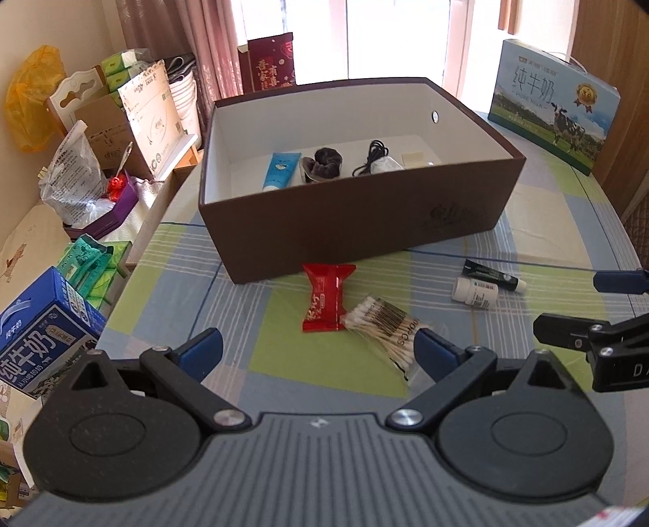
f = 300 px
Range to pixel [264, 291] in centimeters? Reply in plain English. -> Looking through the camera, pixel [264, 291] is about 32.3 centimeters away.
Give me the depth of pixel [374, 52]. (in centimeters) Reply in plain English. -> The distance from the camera to pixel [374, 52] is 143.1 centimeters.
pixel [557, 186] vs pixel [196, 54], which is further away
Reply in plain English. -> Of pixel [557, 186] and pixel [196, 54], the one farther from the camera is pixel [196, 54].
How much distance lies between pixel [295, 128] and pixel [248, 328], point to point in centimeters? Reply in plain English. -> Pixel [295, 128] and pixel [248, 328] are 32.0 centimeters apart.
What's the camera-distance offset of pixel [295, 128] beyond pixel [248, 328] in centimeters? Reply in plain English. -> The range offset of pixel [295, 128] beyond pixel [248, 328] is 15.5 centimeters.
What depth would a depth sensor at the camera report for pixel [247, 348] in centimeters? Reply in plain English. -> The camera sees pixel [247, 348] at a depth of 28.2 centimeters.
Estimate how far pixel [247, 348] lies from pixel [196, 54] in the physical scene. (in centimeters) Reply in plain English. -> From pixel [196, 54] to pixel [247, 348] it is 155.4 centimeters.
